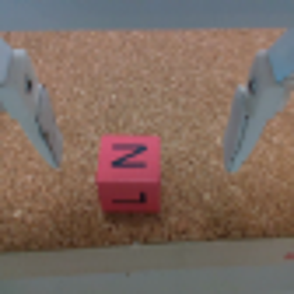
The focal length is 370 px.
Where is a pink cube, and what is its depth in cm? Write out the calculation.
Pixel: (127, 176)
Opposite edges: (127, 138), (127, 211)
Apparent size = 211 - 138 = 73 px
Physical size ~ 4.2 cm
Depth = focal length * physical size / apparent size = 370 * 4.2 / 73 = 21.3 cm
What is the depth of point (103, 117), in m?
0.269
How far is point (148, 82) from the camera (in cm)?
29.3
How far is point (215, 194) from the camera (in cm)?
23.0
